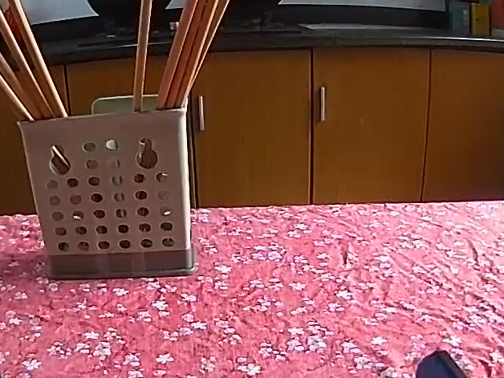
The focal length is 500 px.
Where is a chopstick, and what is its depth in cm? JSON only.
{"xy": [26, 31], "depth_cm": 30.8}
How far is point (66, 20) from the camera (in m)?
1.866
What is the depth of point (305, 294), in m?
0.386
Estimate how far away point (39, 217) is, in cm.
39.7
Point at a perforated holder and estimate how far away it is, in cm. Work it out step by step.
Position in the image: (111, 176)
Edge pixels: (35, 201), (188, 190)
Apparent span = sqrt((188 - 35)^2 + (201 - 190)^2) = 153 px
Actual span: about 12.7 cm
Depth = focal length * actual span / apparent span = 500 * 12.7 / 153 = 41.5 cm
